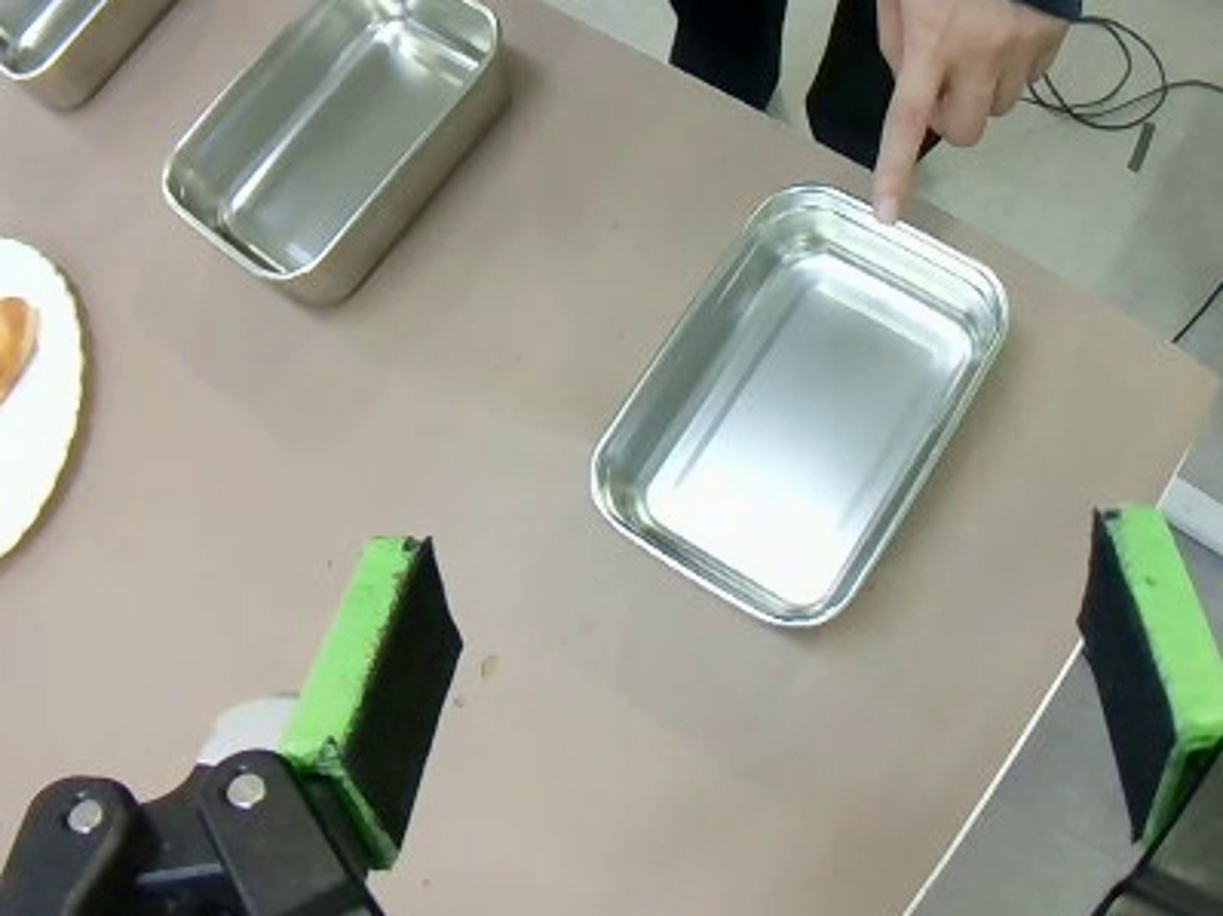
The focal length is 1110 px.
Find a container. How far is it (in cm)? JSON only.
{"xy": [801, 399], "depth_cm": 52.8}
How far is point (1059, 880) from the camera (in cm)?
123.8
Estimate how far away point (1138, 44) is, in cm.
165.1
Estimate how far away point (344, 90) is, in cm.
61.6
